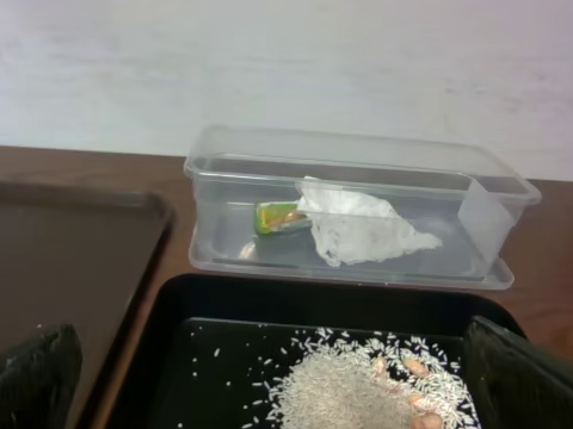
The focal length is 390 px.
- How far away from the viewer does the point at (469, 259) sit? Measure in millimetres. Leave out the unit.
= 415
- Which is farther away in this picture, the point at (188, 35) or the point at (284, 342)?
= point at (188, 35)
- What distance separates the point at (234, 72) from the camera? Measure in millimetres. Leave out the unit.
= 546
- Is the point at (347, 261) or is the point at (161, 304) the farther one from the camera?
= point at (347, 261)
